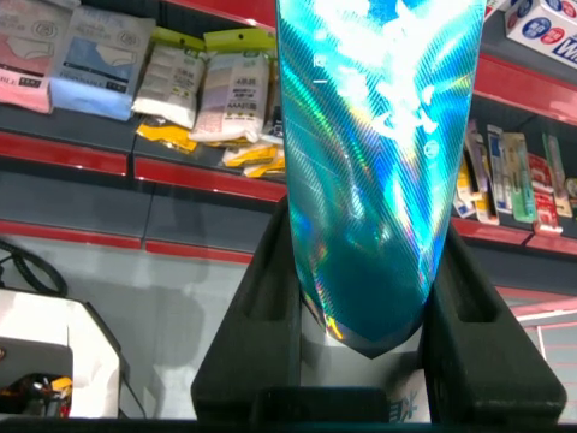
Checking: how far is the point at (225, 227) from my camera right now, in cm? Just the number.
112.3

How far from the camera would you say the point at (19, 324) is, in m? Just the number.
0.855

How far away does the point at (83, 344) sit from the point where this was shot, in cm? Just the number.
83.6

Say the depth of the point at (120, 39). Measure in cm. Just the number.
72.0

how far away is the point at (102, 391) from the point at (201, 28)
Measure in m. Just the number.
0.755

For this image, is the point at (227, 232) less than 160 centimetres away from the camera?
Yes.

